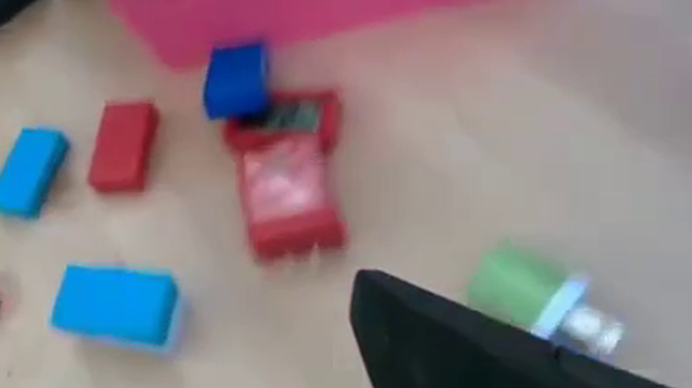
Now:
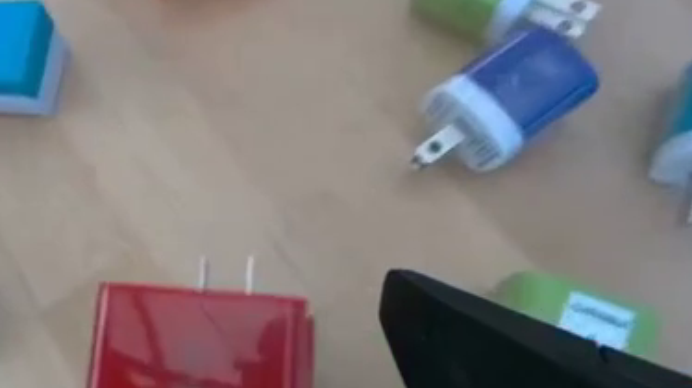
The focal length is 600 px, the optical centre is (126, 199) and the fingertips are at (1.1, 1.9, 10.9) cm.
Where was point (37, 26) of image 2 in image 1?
[167, 295]
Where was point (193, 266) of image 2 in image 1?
out of view
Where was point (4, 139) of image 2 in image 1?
[137, 369]
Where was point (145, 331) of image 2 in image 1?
out of view
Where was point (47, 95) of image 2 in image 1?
[171, 342]
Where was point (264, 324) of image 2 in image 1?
out of view
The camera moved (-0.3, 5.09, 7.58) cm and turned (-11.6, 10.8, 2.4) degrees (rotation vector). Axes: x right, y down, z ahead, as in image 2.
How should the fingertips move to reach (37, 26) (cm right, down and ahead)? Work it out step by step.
Same point in image 1: (167, 295)
Lens distortion: small
Without the rotation = (167, 295) rotated by (11.6, -10.8, -2.4) degrees = (55, 173)
Parallax in y = 173 - 26 = 147 px
Pixels from centre = 173 - 199 = -26 px
Depth = (focal length × move down - pixels from centre × move ahead) / parallax = (600 × 5.09 - (-26) × 7.58) / 147 = (3054 - (-197.08)) / 147 = 3251.08 / 147 = 22.1 cm
Right of the camera = (x - centre x) × depth / focal length = (37 - 126) × 22.1 / 600 = -3.3 cm
Down from the camera = (y - centre y) × depth / focal length = (26 - 199) × 22.1 / 600 = -6.4 cm
From the fingertips = (right, down, depth) - fingertips = (-3.3, -6.4, 22.1) - (1.1, 1.9, 10.9) = (-4.4, -8.3, 11.2) cm
Between the fingers? no
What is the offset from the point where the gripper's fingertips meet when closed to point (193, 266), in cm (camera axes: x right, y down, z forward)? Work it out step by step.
Same point in image 1: out of view, so can't triangulate
Depth ≈ 21.0 cm
Right of the camera = (x - centre x) × depth / focal length = (193 - 126) × 21.0 / 600 = 2.3 cm
Down from the camera = (y - centre y) × depth / focal length = (266 - 199) × 21.0 / 600 = 2.3 cm
From the fingertips = (right, down, depth) - fingertips = (2.3, 2.3, 21.0) - (1.1, 1.9, 10.9) = (1.2, 0.4, 10.1) cm
Between the fingers? no
